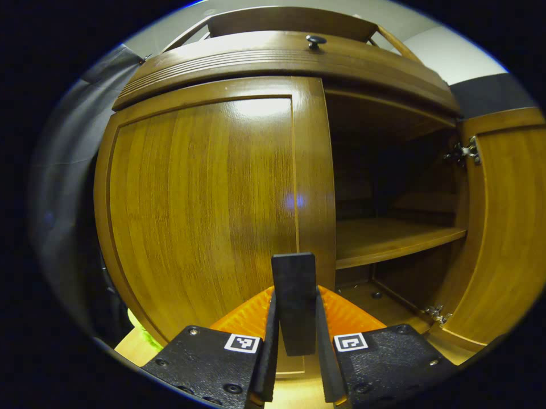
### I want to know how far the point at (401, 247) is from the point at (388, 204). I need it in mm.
298 mm

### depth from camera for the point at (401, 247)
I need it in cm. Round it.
16 cm

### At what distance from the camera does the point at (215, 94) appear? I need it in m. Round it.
0.14 m

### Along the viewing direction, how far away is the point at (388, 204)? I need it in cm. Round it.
41 cm

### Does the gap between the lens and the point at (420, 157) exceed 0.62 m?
No

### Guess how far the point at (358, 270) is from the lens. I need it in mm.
521 mm

